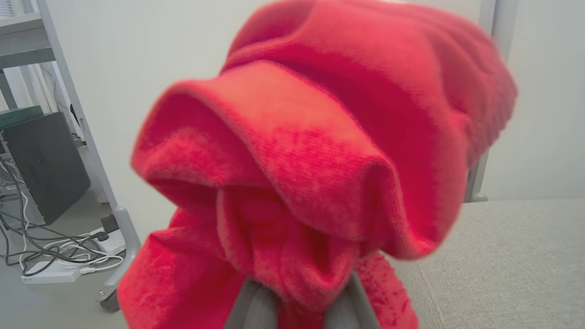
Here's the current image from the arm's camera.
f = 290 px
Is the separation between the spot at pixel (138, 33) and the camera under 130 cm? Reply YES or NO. YES
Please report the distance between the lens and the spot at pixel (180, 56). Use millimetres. 665
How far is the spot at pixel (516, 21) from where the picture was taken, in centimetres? 59.9
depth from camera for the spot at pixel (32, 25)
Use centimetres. 64.4
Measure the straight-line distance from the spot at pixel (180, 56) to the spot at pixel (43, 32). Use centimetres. 33.5
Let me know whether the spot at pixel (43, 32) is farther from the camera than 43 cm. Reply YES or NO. YES
